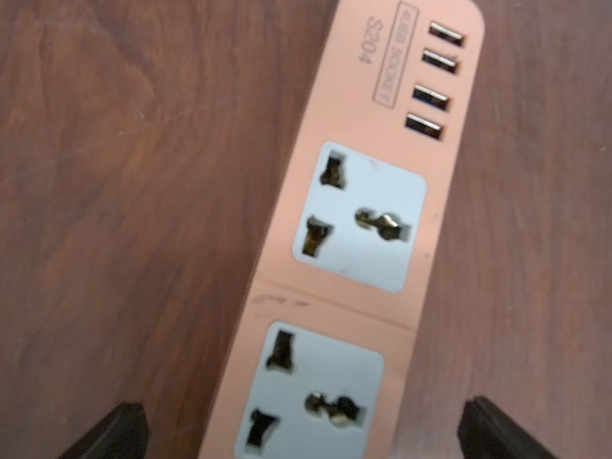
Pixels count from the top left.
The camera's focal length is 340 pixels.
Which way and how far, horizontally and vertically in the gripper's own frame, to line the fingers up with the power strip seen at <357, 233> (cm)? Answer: 1.4 centimeters right, 4.1 centimeters up.
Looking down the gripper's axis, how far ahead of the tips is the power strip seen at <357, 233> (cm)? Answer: Roughly 2.2 centimeters.
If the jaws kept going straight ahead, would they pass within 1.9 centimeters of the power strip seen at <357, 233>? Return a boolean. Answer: False
